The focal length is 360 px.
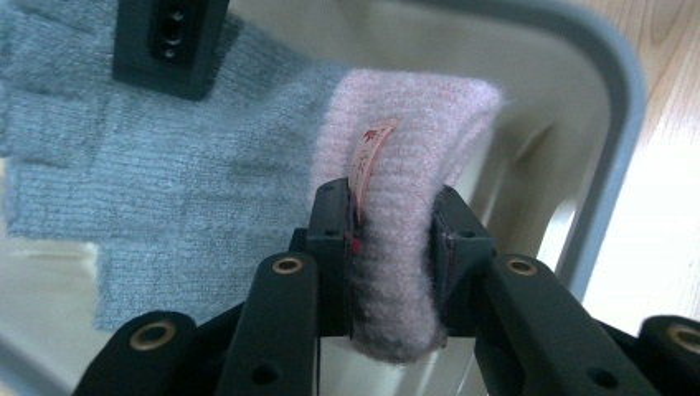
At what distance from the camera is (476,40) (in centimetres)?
21.1

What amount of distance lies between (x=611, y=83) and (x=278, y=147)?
0.346 ft

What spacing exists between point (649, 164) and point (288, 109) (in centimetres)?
17.8

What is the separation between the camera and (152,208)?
10.8cm

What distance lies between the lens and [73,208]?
0.351 feet

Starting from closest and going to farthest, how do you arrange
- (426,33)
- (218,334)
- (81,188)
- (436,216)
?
1. (218,334)
2. (436,216)
3. (81,188)
4. (426,33)

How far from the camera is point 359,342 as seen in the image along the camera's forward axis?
8.8 cm

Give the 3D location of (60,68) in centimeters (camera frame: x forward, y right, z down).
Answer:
(11.3, -9.2, -4.1)

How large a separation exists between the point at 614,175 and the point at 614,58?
0.037 meters

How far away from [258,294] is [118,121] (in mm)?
93

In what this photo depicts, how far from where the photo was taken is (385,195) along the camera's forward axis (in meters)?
0.091

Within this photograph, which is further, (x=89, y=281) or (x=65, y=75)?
(x=89, y=281)

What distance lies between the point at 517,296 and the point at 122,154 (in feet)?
0.358

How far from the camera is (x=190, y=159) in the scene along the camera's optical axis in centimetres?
11.0

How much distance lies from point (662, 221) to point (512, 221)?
0.067 metres

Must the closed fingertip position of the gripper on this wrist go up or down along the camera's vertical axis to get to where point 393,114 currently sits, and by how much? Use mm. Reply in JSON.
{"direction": "up", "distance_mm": 31}

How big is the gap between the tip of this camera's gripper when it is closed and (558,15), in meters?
0.088

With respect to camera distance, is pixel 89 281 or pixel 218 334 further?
pixel 89 281

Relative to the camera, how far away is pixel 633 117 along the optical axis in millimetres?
99

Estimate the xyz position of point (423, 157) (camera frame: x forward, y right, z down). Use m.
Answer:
(0.092, 0.019, -0.010)

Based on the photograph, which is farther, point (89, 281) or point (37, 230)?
point (89, 281)

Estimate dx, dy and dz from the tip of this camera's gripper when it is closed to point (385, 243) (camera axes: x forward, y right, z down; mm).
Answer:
(-27, -1, 3)

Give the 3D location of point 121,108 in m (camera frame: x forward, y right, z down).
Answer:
(0.119, -0.076, -0.030)

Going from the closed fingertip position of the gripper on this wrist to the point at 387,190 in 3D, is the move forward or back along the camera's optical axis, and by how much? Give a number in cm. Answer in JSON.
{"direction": "back", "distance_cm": 2.2}

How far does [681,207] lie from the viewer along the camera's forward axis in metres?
0.169

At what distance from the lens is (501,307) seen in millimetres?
63

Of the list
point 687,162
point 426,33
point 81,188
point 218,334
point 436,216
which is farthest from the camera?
point 426,33
